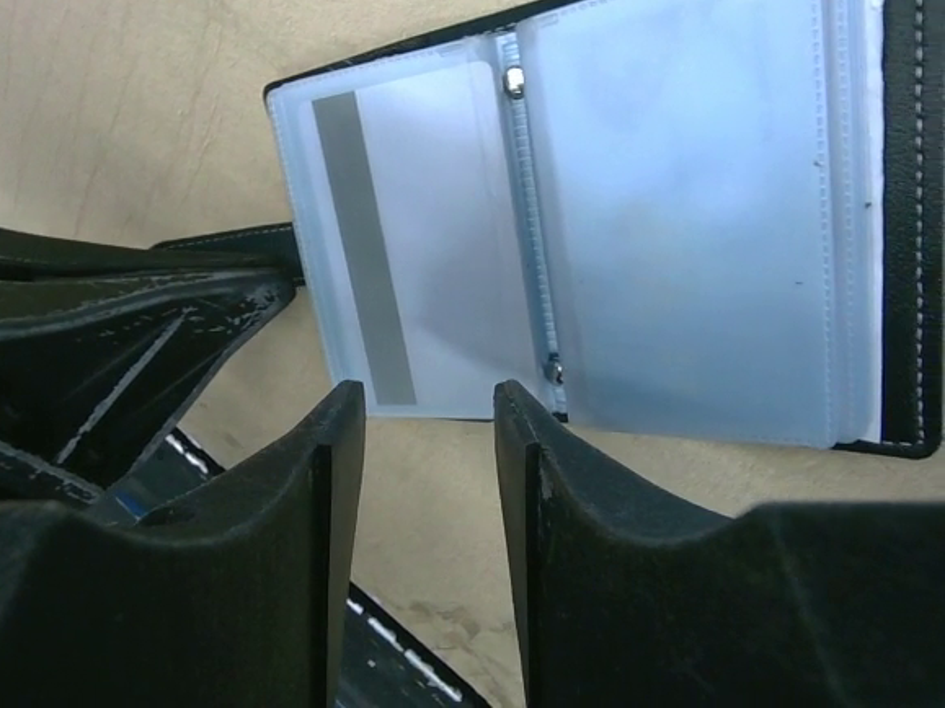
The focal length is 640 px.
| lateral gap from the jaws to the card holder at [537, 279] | 2.7 centimetres to the right |
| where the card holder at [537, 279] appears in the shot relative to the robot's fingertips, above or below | above |
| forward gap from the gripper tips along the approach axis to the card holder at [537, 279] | 2.6 centimetres |
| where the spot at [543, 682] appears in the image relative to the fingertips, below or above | below |
